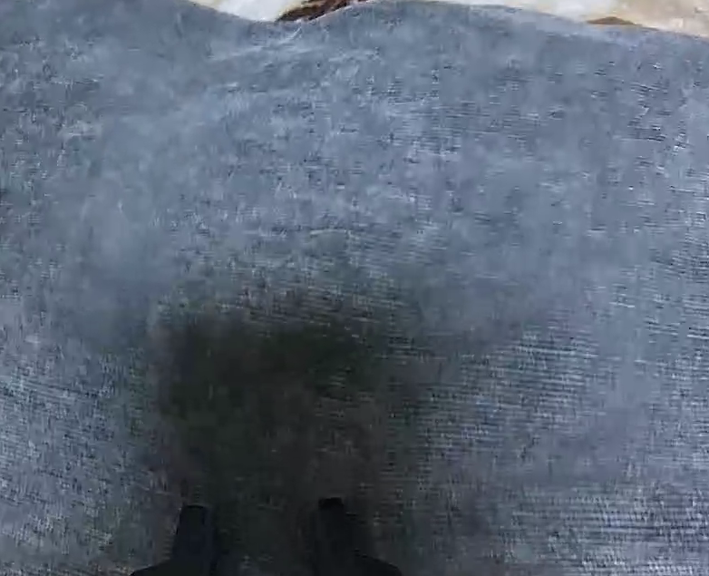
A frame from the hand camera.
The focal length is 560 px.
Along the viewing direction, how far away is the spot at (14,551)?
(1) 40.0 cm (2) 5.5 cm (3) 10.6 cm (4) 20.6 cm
(3)
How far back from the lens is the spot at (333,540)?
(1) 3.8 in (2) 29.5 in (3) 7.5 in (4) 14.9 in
(1)
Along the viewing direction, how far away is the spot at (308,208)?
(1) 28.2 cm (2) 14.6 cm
(2)
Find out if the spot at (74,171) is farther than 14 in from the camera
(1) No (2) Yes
(1)
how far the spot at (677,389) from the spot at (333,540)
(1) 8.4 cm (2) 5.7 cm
(1)
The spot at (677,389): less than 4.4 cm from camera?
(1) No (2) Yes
(1)
